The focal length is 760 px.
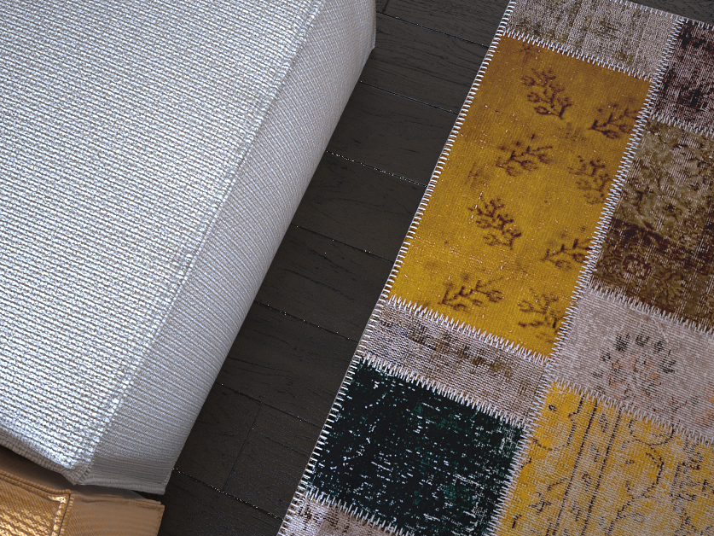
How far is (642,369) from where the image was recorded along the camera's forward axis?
118cm

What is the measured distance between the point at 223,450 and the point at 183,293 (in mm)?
353

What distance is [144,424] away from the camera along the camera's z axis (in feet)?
3.12

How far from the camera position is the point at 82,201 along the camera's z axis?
925 millimetres

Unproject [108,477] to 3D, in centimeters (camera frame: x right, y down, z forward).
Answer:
(-31, 26, 94)

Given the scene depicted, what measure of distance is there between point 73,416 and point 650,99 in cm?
107

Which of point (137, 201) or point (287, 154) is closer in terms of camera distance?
point (137, 201)

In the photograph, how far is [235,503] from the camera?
1.16 meters

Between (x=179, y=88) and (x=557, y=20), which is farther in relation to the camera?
(x=557, y=20)

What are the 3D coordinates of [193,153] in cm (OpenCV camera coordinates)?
(-21, -14, 96)

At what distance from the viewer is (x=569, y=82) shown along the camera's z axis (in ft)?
4.45

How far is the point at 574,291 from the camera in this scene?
4.04 ft

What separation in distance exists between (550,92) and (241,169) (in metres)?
0.64

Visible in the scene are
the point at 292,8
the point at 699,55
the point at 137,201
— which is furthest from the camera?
the point at 699,55

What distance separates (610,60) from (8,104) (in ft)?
3.27

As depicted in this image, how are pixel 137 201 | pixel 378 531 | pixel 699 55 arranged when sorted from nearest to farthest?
pixel 137 201, pixel 378 531, pixel 699 55

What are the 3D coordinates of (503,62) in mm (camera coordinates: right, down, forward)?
(263, -368, 1379)

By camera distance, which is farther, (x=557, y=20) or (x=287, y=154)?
(x=557, y=20)

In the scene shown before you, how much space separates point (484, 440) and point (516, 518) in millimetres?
121

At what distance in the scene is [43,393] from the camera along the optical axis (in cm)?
87

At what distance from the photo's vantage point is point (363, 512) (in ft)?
3.72

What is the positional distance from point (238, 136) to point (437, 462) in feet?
1.87

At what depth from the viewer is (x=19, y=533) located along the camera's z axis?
809mm
